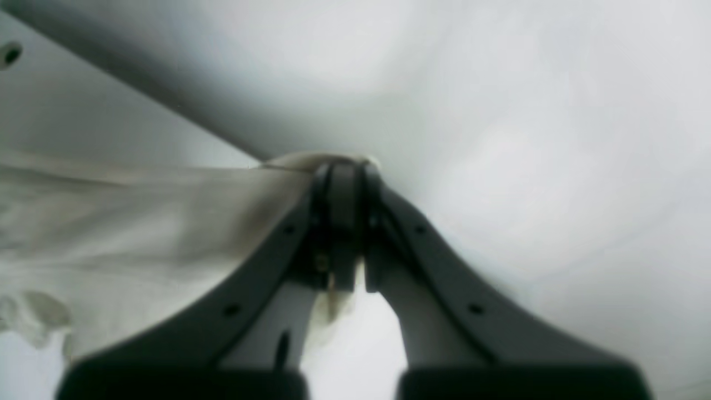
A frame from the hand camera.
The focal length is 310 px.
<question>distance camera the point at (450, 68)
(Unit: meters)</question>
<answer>0.450</answer>
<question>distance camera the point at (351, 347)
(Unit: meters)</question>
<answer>0.505</answer>
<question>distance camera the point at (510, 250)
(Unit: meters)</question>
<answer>0.690</answer>
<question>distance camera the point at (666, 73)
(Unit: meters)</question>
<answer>0.350</answer>
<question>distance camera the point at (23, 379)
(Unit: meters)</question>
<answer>0.362</answer>
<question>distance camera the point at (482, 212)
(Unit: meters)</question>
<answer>0.640</answer>
